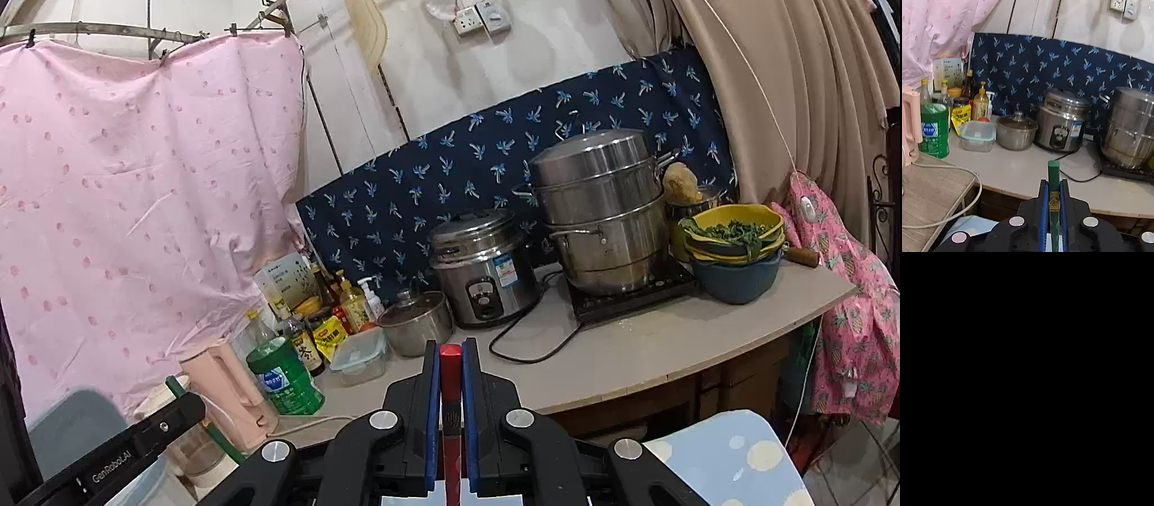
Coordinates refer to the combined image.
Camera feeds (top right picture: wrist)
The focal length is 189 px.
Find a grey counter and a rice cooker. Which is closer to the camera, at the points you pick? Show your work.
Grey counter: pixel (1022, 169), depth: about 70.0 cm
Rice cooker: pixel (1062, 123), depth: about 81.1 cm
Depths: 70.0 < 81.1
Closer: grey counter
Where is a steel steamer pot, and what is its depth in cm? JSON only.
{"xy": [1136, 126], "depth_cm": 69.9}
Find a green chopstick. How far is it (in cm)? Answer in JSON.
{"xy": [1053, 178], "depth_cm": 11.4}
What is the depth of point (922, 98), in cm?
70.4
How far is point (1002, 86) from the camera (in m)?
1.093
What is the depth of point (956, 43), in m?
0.829
